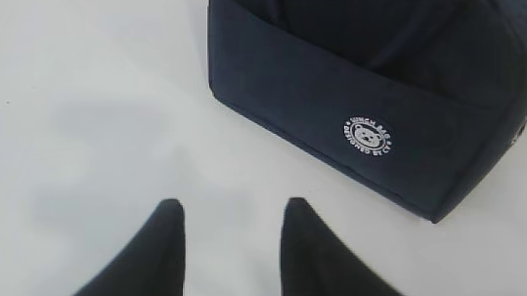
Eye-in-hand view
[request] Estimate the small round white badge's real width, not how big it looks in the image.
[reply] Approximately 3.4 centimetres.
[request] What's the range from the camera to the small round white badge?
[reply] Somewhere near 32.8 centimetres.
